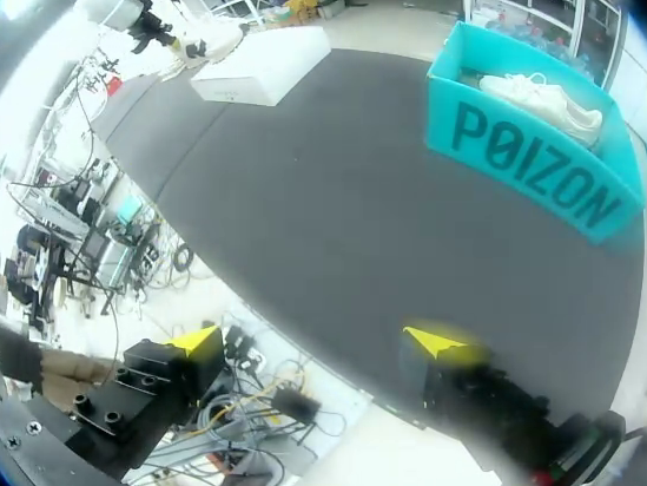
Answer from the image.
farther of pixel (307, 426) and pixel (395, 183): pixel (307, 426)
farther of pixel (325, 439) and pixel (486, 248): pixel (325, 439)
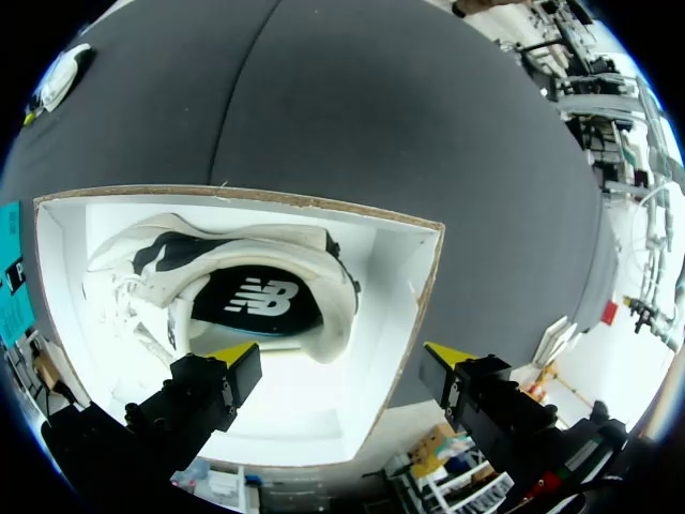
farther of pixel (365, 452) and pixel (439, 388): pixel (365, 452)
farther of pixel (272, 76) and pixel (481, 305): pixel (481, 305)
